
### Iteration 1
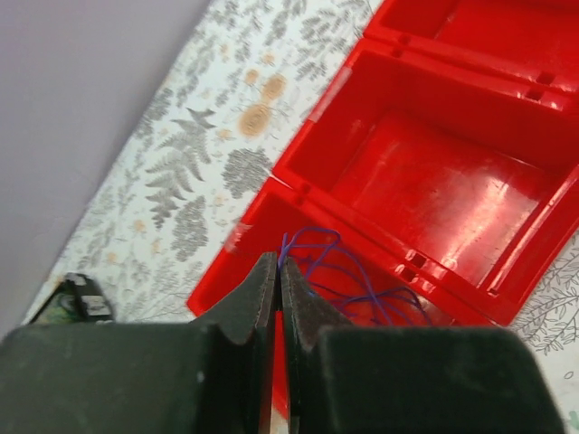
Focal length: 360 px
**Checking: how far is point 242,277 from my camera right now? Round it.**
About 0.29 m

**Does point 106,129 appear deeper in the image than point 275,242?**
Yes

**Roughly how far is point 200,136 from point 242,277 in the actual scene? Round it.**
About 0.21 m


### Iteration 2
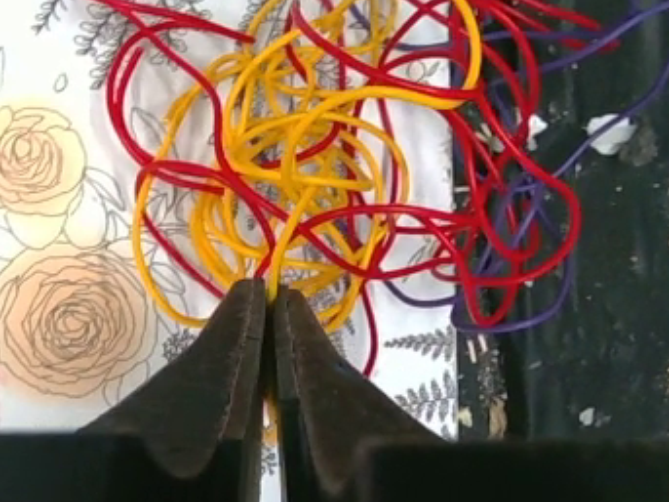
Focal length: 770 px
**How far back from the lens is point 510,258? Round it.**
About 0.23 m

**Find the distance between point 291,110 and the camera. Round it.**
About 0.20 m

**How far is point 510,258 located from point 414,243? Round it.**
About 0.03 m


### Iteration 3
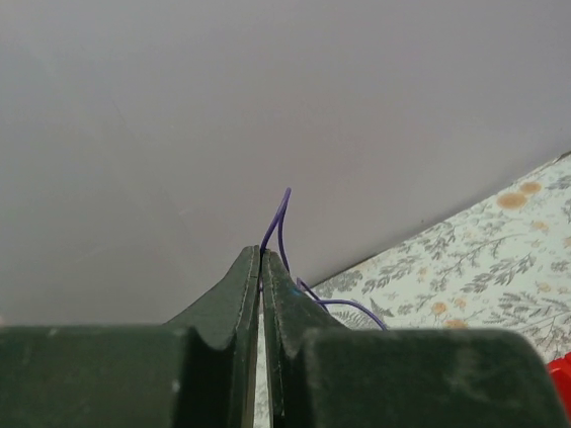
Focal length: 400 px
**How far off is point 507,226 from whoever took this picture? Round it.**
About 0.60 m

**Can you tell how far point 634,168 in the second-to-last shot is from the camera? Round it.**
About 0.24 m

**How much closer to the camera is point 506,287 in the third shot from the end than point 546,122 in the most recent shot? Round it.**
0.44 m

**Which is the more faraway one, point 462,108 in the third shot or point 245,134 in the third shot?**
Point 462,108 in the third shot

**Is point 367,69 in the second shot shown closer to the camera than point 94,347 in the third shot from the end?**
No

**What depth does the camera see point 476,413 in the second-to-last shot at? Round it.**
About 0.24 m

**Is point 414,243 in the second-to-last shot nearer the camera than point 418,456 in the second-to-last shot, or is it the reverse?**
Point 418,456 in the second-to-last shot

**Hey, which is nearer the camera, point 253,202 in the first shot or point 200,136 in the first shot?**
Point 253,202 in the first shot

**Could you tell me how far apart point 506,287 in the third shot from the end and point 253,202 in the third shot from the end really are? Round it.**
About 0.17 m

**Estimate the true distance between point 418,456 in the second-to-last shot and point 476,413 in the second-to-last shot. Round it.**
About 0.21 m

